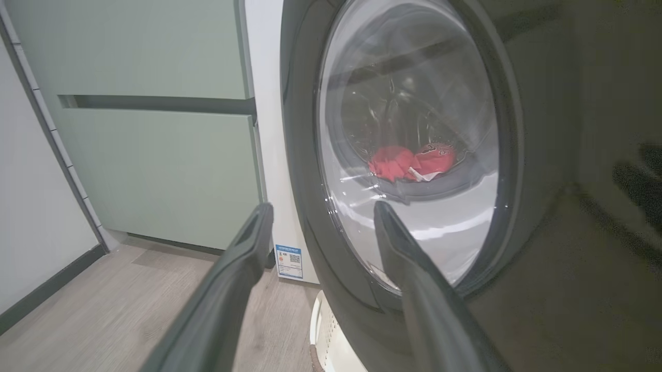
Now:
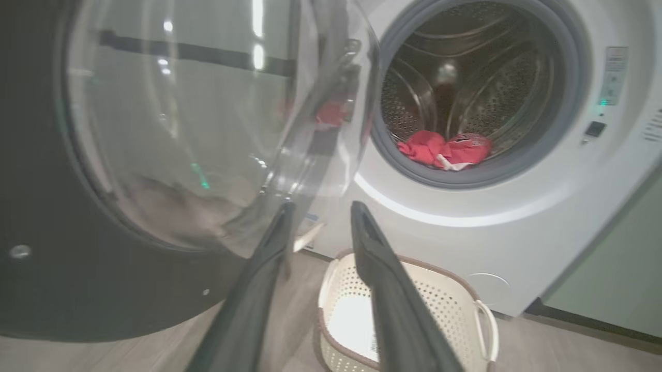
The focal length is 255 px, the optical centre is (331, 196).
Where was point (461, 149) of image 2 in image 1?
[429, 159]
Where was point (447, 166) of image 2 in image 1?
[418, 178]
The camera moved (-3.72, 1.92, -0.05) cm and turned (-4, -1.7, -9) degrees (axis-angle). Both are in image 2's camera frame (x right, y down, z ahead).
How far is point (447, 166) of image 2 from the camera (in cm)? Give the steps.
Match in image 1: (418, 178)
Lens distortion: small
With the camera's turn undone = (418, 178) rotated by (4, 1.7, 9) degrees = (430, 174)
Shift in x = 430 − 447 = -17 px
Pixels from centre = 430 − 331 = 99 px
Depth = (focal length × move right − pixels from centre × move ahead) / shift = (255 × (-3.72) − 99 × (-0.05)) / (-17) = (-948.6 − (-4.95)) / (-17) = -943.65 / (-17) = 55.5 cm
